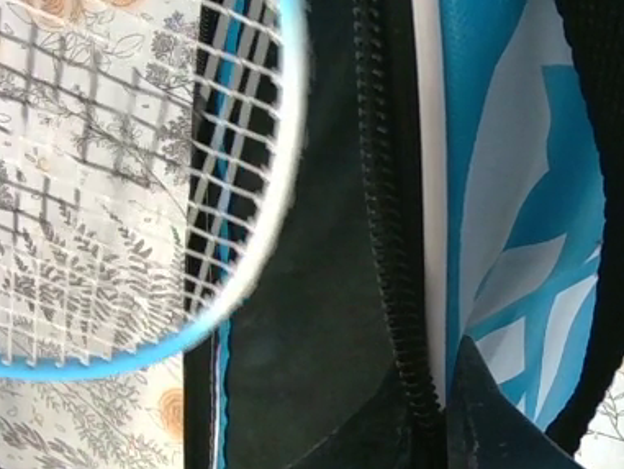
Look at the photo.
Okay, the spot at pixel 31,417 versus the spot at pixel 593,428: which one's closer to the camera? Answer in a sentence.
In the comparison between the spot at pixel 31,417 and the spot at pixel 593,428, the closer to the camera is the spot at pixel 593,428.
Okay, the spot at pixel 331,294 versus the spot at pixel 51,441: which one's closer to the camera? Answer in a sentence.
In the comparison between the spot at pixel 331,294 and the spot at pixel 51,441, the closer to the camera is the spot at pixel 331,294.
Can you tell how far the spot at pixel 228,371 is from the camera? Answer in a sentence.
The camera's distance to the spot at pixel 228,371 comes out to 0.374 metres.
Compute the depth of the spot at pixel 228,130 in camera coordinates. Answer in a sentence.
The distance between the lens and the spot at pixel 228,130 is 0.342 metres.
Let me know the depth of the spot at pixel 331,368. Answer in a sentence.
The z-distance from the camera to the spot at pixel 331,368 is 0.341 metres.
